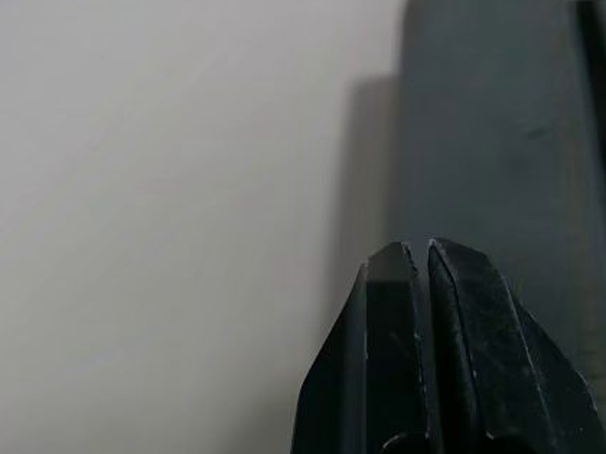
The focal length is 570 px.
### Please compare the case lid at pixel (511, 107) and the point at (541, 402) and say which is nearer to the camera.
point at (541, 402)

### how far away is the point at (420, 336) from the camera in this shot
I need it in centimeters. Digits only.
6.9

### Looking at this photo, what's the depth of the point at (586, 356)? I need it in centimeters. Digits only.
8.4

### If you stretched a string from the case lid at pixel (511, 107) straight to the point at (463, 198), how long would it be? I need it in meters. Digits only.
0.024

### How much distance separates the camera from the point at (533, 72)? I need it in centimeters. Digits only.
11.8

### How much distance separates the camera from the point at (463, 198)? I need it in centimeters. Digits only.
11.2

